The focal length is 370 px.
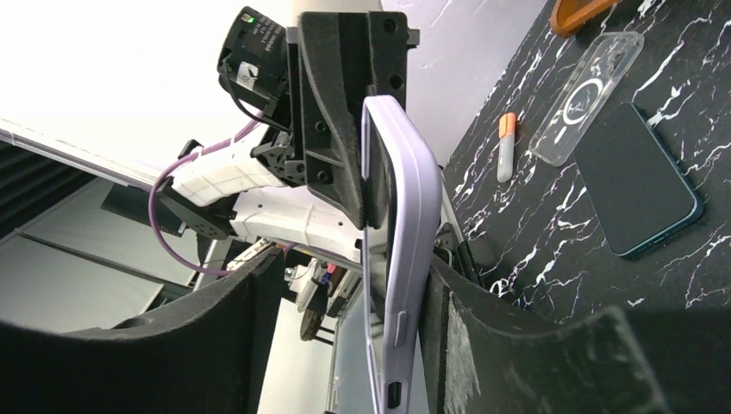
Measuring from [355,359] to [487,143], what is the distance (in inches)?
21.16

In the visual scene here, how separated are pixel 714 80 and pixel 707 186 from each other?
9.2cm

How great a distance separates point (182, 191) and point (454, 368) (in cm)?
46.9

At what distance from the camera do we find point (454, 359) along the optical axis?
0.274ft

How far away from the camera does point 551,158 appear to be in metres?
0.441

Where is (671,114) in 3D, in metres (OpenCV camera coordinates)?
(0.257, -0.081, 0.311)

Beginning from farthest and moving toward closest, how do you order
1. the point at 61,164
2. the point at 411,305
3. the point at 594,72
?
the point at 61,164 > the point at 594,72 > the point at 411,305

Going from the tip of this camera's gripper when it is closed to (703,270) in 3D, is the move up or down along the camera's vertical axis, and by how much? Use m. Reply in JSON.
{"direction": "down", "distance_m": 0.021}

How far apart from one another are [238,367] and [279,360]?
256.4cm

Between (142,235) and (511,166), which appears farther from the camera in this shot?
(142,235)

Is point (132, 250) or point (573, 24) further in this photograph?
point (132, 250)

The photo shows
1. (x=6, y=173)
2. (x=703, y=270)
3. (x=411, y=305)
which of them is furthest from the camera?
(x=6, y=173)

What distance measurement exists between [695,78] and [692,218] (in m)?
0.130

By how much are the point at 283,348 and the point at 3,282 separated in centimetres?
203.6

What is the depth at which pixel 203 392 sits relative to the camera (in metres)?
0.075

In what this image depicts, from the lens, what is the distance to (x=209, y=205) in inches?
19.83

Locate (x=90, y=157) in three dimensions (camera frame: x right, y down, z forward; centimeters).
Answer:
(-59.0, -11.5, 79.3)

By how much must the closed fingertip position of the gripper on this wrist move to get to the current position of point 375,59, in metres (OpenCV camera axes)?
(0.013, -0.098, 0.050)

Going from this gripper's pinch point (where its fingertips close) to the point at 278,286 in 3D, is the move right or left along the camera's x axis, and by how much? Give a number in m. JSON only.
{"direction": "left", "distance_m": 0.025}

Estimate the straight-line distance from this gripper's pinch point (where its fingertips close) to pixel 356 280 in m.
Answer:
0.934

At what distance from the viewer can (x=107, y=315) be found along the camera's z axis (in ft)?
8.769

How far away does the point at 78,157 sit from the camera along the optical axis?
78.5 cm

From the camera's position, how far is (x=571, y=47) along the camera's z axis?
491mm

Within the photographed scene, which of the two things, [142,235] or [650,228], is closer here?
[650,228]

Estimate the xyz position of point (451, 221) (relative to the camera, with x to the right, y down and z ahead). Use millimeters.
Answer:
(146, 18, 640)

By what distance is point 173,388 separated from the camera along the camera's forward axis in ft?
0.208

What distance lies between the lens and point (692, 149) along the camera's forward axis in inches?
11.06
